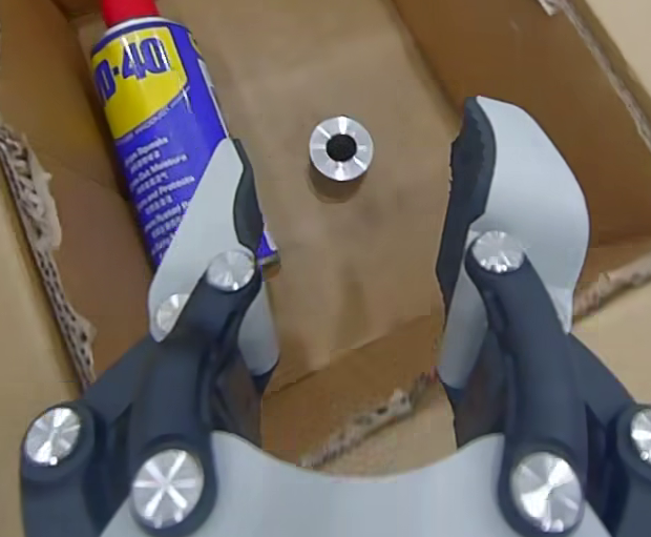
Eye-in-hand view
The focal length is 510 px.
[INFO] the red cap located at (128, 4) depth (from camera): 11 in.
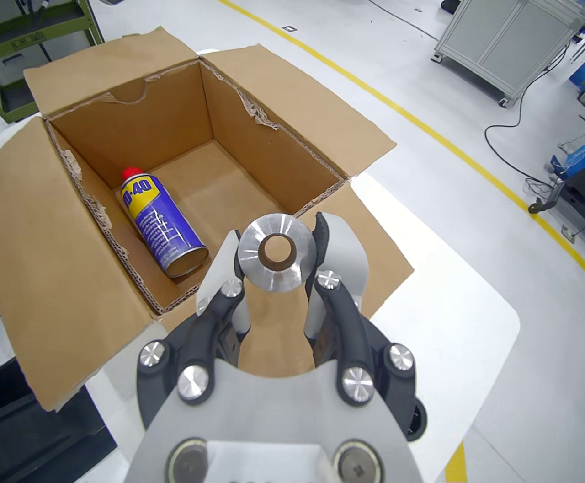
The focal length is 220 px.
[INFO] pixel (166, 127) depth (from camera): 14 in.
